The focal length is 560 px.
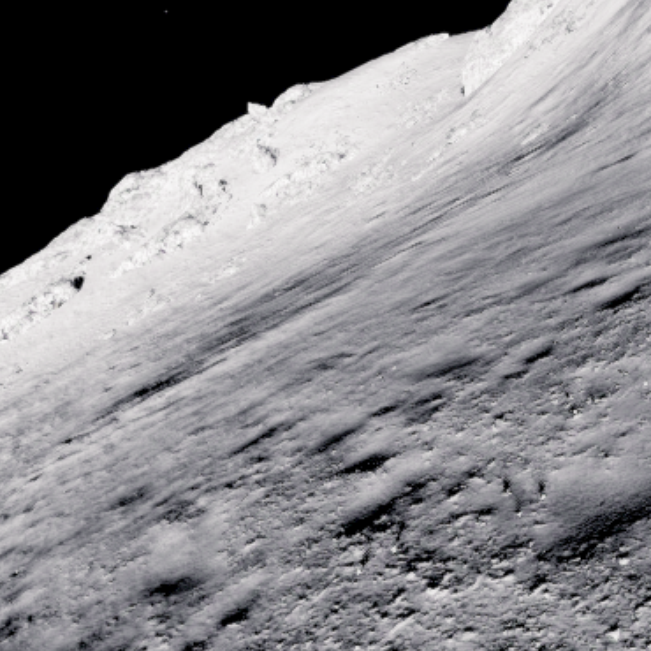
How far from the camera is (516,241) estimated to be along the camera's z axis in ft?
40.8

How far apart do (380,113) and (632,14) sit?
28.3 meters

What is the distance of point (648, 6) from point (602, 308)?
1195 inches

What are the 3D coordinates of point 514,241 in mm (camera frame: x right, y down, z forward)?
(4339, -1888, 12518)

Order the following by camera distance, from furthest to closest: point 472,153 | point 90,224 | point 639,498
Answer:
point 90,224 → point 472,153 → point 639,498

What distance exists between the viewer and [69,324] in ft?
188

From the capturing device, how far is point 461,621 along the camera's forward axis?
3.35 meters

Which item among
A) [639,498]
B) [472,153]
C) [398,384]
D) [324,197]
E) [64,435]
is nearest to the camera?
[639,498]

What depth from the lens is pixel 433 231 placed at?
2146 cm

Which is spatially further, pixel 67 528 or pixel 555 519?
pixel 67 528

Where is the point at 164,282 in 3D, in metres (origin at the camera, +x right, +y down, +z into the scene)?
(-14.52, -3.85, 54.10)

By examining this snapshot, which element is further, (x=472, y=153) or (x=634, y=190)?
(x=472, y=153)

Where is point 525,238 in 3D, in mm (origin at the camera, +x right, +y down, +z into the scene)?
(4508, -1938, 12305)

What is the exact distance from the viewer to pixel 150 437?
45.6 feet

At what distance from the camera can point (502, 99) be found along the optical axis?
127ft

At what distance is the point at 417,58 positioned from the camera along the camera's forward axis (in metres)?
62.5

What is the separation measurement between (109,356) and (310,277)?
68.9 ft

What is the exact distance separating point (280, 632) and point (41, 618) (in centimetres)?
422

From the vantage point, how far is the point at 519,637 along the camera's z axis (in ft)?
9.88

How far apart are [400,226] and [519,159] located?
21.2 ft

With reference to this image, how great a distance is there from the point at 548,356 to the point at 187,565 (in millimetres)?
4598

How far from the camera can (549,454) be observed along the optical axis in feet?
14.7

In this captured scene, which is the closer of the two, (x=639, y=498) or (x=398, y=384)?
(x=639, y=498)
